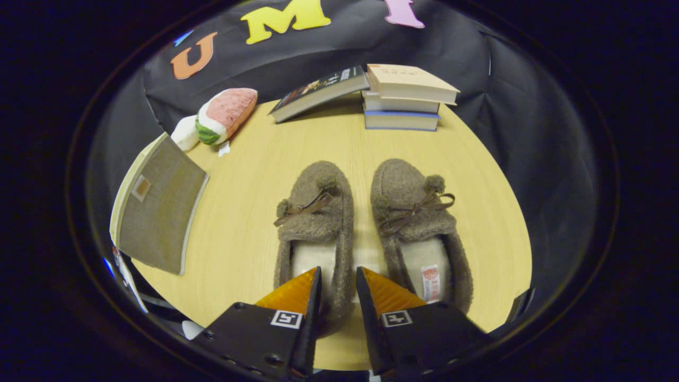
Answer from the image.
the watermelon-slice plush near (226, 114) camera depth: 0.331m
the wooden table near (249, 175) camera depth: 0.298m
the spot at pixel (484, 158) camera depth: 0.263m
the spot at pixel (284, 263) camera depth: 0.149m
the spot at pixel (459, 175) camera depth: 0.245m
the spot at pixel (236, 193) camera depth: 0.274m
